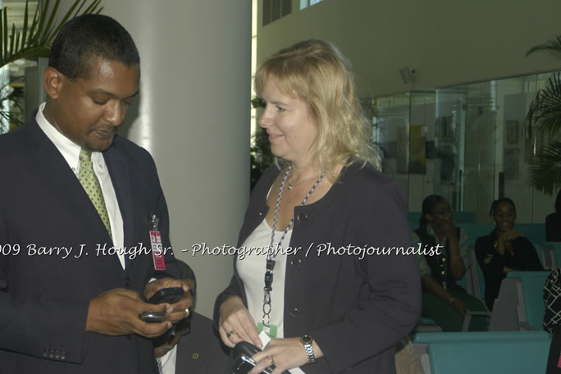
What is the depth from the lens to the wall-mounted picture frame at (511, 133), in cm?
1177.3
